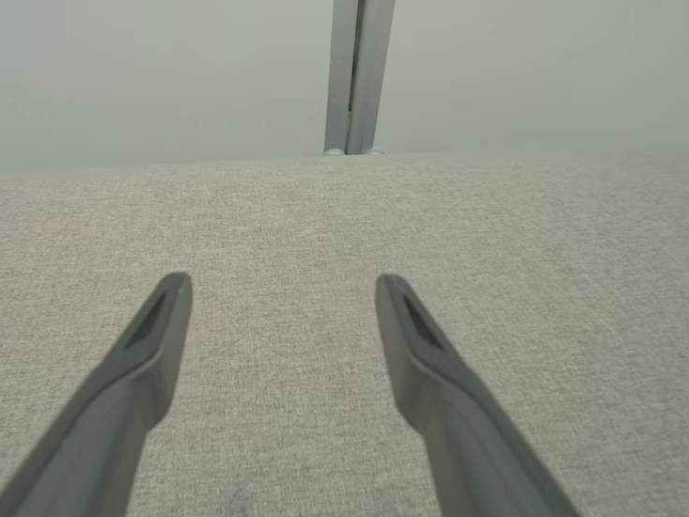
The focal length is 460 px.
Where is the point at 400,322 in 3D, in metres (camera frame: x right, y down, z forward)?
(0.011, 0.013, 0.092)

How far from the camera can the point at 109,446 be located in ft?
0.20

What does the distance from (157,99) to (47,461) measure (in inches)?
23.48

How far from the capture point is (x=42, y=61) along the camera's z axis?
498 mm

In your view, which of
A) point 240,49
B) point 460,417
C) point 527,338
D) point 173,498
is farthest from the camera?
point 240,49

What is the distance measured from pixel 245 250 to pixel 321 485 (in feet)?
0.44

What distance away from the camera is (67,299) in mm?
205

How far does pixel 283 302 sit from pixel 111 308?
0.272 feet

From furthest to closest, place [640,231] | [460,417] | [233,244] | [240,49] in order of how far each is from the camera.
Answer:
[240,49]
[640,231]
[233,244]
[460,417]

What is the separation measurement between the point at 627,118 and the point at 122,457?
89.4 cm

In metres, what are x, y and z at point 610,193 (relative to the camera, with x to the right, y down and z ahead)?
(0.182, -0.045, 0.348)

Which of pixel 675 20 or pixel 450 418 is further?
pixel 675 20

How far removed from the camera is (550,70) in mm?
698

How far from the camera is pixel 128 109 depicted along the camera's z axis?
56.1 cm

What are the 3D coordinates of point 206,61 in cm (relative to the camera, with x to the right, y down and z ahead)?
(-17.3, -24.9, 55.6)

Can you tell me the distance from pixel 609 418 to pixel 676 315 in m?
0.09

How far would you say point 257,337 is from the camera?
200 mm

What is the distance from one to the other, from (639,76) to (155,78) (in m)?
0.70

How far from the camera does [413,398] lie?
8.6 centimetres

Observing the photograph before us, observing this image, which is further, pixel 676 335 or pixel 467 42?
pixel 467 42

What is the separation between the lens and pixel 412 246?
26.7 centimetres

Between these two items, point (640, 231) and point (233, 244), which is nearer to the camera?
point (233, 244)

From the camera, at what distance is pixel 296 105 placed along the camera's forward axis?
624mm
